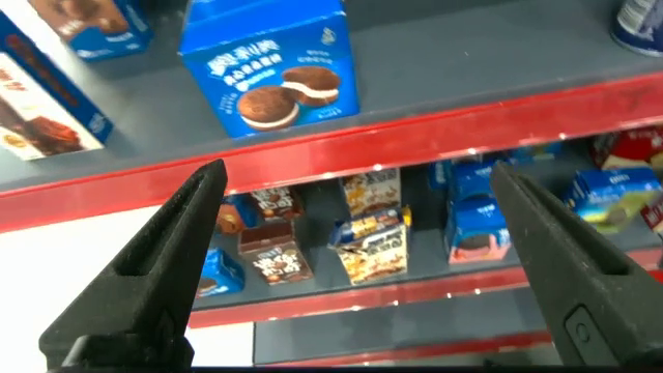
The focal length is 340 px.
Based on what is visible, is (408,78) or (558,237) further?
(408,78)

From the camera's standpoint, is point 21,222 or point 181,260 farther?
point 21,222

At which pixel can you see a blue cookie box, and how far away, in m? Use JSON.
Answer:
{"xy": [271, 63], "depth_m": 0.219}

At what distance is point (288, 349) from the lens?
0.855 m

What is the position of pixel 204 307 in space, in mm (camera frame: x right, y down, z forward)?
(-238, 218, 636)

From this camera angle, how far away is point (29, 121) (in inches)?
11.24

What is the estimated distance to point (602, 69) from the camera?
0.774 ft

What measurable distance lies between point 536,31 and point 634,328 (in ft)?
0.944

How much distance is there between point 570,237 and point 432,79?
0.672 feet

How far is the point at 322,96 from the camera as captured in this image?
0.241 meters

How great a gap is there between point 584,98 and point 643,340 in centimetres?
20.6

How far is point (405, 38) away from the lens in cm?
30.6

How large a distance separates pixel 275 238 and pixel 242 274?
0.538ft

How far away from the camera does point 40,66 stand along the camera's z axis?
26.6 centimetres

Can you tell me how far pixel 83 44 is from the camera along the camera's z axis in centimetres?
41.5

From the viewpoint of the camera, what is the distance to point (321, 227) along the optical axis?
2.247 feet

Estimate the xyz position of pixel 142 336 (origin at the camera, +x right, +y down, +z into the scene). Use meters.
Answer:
(-0.039, 0.030, 0.070)

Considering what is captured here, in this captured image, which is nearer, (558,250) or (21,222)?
(558,250)
